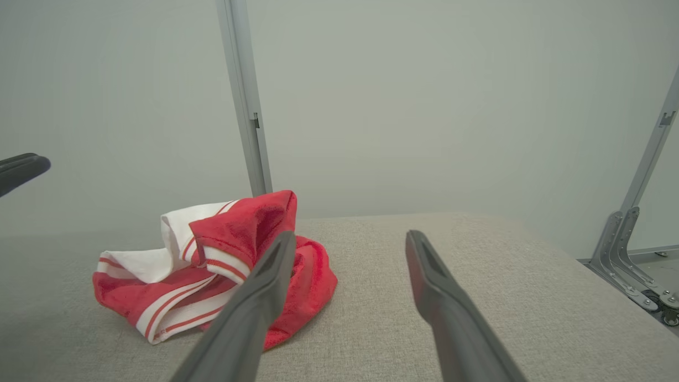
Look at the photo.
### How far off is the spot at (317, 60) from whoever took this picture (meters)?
0.613 meters

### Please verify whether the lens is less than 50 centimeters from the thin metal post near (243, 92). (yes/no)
no

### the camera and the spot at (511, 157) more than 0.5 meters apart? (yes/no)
yes

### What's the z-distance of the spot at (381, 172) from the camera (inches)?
27.5 inches

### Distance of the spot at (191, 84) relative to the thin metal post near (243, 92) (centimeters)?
11.6 centimeters

